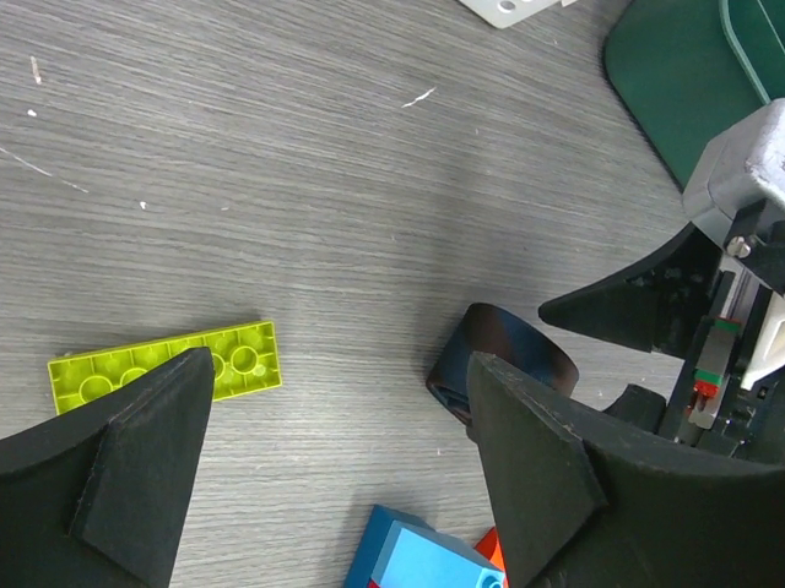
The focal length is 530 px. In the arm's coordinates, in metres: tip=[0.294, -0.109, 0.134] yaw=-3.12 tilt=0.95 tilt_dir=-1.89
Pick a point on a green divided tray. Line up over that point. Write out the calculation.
Green divided tray: at (705, 58)
Where the gripper would land: (238, 335)
Error right in the image ≈ 0.245 m
Error up in the image ≈ 0.153 m
Image right, in the arm's axes = (cos(yaw), sin(yaw)) = (cos(-3.12), sin(-3.12)) = (-1.000, -0.022)
Image up, in the arm's axes = (-sin(yaw), cos(yaw)) = (0.022, -1.000)
Move = error right × image right + error up × image up = 0.245 × (-1.000, -0.022) + 0.153 × (0.022, -1.000) = (-0.242, -0.158) m
New position = tip + move = (0.294, -0.109) + (-0.242, -0.158) = (0.052, -0.267) m
Length of the move = √((-0.242)² + (-0.158)²) = 0.289 m
Lined up before moving (within 0.02 m)? 0.289 ≥ 0.02, so no
